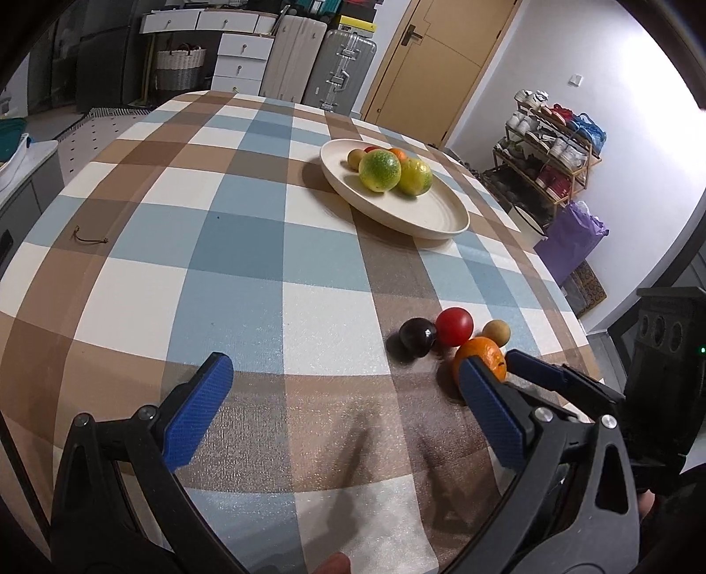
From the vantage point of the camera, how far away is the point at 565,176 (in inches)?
42.59

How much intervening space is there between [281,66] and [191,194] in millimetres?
1699

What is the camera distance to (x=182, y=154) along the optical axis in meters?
0.239

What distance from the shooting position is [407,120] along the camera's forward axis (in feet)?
7.187

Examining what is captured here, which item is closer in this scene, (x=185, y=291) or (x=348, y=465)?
(x=348, y=465)

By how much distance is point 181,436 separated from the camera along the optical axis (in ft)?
0.203

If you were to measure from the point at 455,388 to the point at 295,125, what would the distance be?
42.8 centimetres

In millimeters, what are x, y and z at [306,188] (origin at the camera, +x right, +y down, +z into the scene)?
(-40, -90, 267)

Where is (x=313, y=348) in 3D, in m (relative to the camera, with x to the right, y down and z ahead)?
(-0.019, 0.042, 0.155)

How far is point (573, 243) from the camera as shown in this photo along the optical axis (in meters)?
1.023

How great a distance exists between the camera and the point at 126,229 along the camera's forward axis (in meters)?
0.153

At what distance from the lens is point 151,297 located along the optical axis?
0.435 ft

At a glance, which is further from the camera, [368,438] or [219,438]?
[368,438]

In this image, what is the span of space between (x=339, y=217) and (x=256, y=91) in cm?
174.4

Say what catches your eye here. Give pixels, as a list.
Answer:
- small brownish fruit (355,159)

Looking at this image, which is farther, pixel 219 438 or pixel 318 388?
pixel 318 388

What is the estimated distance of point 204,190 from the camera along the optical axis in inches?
8.31

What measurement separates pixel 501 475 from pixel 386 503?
0.093 m
